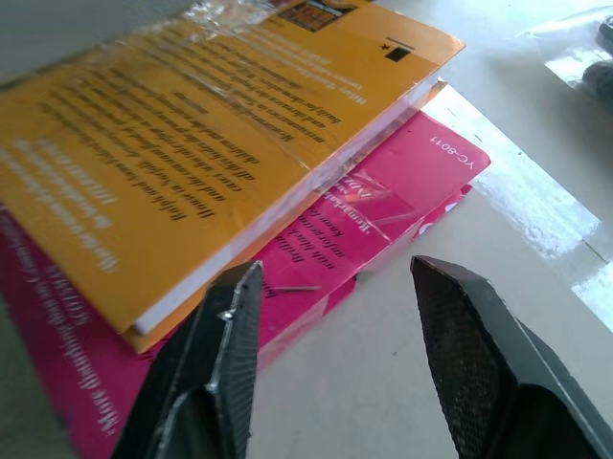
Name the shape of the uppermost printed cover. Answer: Rectangular
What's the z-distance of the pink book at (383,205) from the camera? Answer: 16.8 cm.
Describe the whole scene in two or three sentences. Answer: A thick orange book with printed text lies on top of a pink printed item on a pale surface. Two black gripper fingers reach in from the bottom of the view. Some dark objects in clear plastic are partly visible at the upper right.
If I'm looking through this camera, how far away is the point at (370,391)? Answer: 14.7 cm.
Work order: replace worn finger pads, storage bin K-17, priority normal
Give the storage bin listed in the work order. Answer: K-17
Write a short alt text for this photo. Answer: Gripper near stacked orange and pink books
